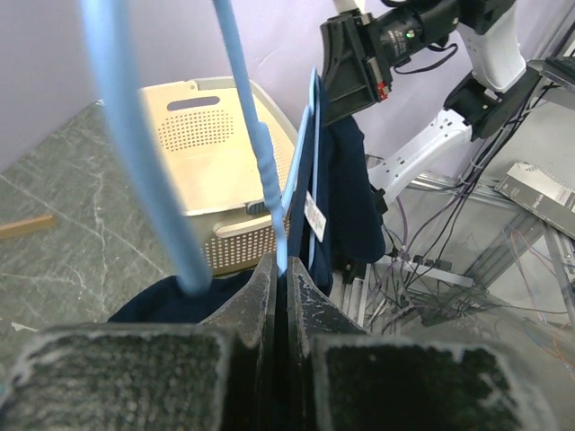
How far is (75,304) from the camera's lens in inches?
22.97

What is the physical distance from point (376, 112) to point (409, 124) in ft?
0.274

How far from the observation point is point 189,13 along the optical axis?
79.1 centimetres

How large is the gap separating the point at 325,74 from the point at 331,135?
0.072m

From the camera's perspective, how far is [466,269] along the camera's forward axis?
3.857 feet

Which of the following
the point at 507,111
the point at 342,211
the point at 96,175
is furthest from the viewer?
the point at 96,175

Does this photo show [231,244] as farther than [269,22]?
No

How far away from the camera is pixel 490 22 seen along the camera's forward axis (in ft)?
1.356

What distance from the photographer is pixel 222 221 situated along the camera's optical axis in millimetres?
520

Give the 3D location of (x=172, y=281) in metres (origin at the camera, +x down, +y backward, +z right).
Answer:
(0.110, -0.607, -0.198)

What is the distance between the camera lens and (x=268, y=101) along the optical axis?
0.713m

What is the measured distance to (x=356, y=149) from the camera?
45.1 cm

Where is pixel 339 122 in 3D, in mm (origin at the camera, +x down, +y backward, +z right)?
(-116, -428, 64)

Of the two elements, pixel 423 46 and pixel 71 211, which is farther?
pixel 71 211

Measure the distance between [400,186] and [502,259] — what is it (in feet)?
2.117

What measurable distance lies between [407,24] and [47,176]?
78.1 centimetres

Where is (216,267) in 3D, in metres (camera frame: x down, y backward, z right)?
(0.086, -0.616, -0.122)

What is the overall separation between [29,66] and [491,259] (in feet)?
4.348

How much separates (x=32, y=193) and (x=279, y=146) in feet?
1.745

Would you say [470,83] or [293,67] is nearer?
[470,83]

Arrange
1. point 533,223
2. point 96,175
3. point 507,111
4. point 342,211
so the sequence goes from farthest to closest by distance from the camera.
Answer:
point 533,223 > point 96,175 > point 507,111 > point 342,211

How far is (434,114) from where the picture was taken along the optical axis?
81.9 cm

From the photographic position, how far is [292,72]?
82.6 centimetres
